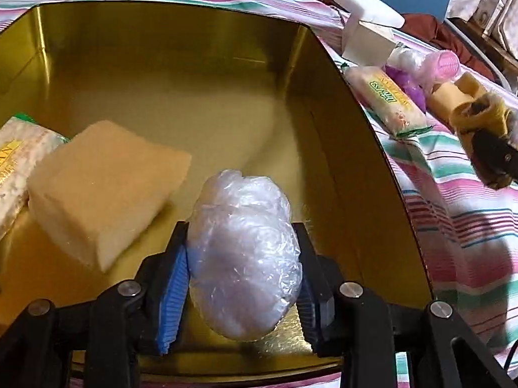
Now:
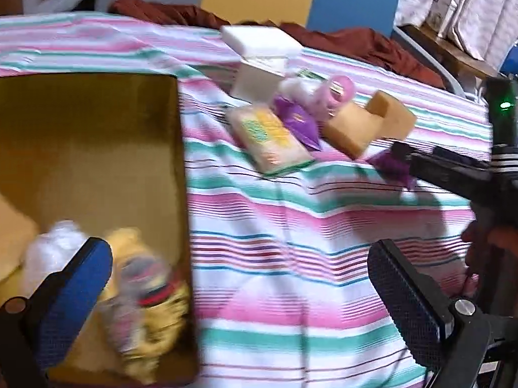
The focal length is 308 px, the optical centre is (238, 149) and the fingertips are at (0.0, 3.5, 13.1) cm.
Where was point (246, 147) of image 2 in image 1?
[372, 106]
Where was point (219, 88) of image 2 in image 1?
[330, 47]
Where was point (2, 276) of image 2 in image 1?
[135, 233]
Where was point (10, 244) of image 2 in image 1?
[149, 186]
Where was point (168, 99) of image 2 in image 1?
[292, 47]
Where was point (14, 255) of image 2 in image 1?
[155, 200]
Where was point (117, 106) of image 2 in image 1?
[228, 50]
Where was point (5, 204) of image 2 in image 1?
[129, 134]
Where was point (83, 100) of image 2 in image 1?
[185, 40]
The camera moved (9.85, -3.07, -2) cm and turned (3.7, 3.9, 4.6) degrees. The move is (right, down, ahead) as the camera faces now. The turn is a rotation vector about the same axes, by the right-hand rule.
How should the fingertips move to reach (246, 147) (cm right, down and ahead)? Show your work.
Same point in image 1: (372, 106)
Lens distortion: too large to triangulate
Depth by eye ~ 30.4 cm
Right of the camera = (x - centre x) * depth / focal length = (246 - 238) * 30.4 / 308 = 0.8 cm
Down from the camera = (y - centre y) * depth / focal length = (147 - 149) * 30.4 / 308 = -0.2 cm
From the fingertips = (right, down, depth) - fingertips = (0.8, -0.2, 30.4) - (0.0, 3.5, 13.1) = (0.8, -3.7, 17.3) cm
Between the fingers? no
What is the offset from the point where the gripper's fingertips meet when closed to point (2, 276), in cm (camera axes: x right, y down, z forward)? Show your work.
Same point in image 1: (135, 233)
Lens distortion: too large to triangulate
Depth by eye ~ 15.1 cm
Right of the camera ~ -16.2 cm
Down from the camera ~ 8.7 cm
From the fingertips = (right, down, depth) - fingertips = (-16.2, 8.7, 15.1) - (0.0, 3.5, 13.1) = (-16.2, 5.2, 2.0) cm
Between the fingers? no
